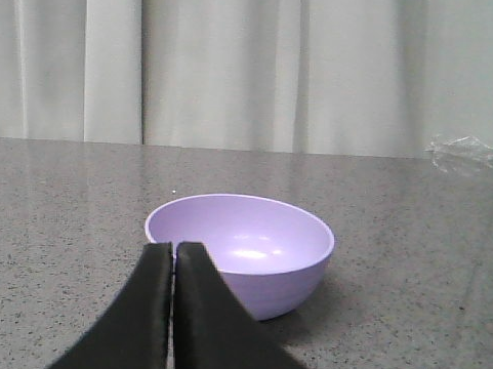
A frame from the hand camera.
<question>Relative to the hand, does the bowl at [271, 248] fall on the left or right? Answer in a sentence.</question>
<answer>To line up with the bowl at [271, 248], the gripper must shift right.</answer>
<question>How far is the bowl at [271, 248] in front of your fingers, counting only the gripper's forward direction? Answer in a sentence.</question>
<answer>Only counting the approach direction, the bowl at [271, 248] is forward of the fingertip plane by 9.9 in.</answer>
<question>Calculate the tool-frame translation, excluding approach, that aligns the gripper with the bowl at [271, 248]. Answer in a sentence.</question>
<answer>The in-plane displacement from the gripper axis to the bowl at [271, 248] amounts to 3.1 in to the right and 5.8 in down.</answer>
